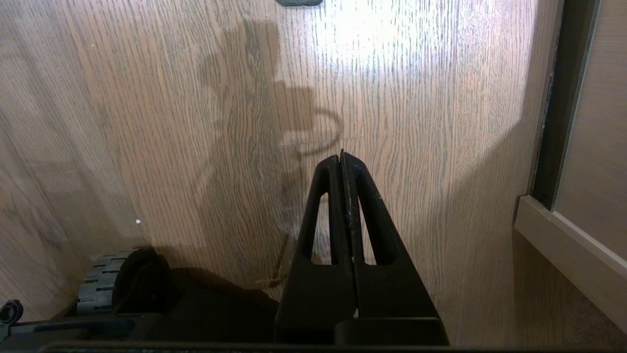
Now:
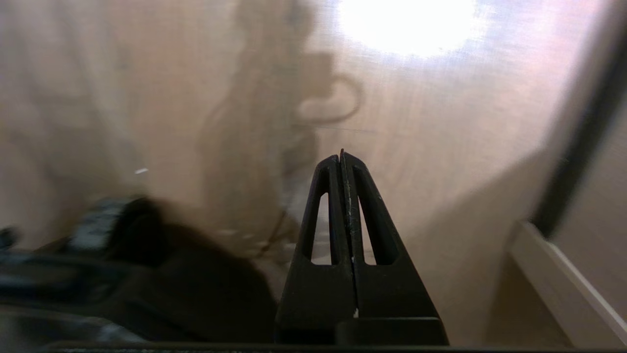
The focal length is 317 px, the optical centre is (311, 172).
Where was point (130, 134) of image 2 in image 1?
[121, 187]
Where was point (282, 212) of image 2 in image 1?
[284, 235]
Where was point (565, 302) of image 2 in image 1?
[579, 265]
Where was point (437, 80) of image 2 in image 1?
[403, 76]
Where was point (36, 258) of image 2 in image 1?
[44, 325]
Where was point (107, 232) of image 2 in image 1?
[112, 288]
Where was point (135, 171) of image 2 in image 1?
[133, 222]
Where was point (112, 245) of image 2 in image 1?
[120, 299]
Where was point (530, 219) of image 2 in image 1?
[528, 193]
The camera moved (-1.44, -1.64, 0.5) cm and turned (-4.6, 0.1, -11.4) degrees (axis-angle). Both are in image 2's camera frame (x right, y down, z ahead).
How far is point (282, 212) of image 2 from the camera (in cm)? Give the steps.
Same point in image 1: (284, 235)
Lens distortion: small
Corrected for the turn = (284, 235) rotated by (4.6, -0.1, 11.4) degrees = (274, 203)
Shift in y = 203 - 212 = -9 px, too small to triangulate
Depth ≈ 52.3 cm
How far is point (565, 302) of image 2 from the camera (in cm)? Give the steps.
Same point in image 1: (579, 265)
Lens distortion: too large to triangulate
Depth ≈ 38.4 cm
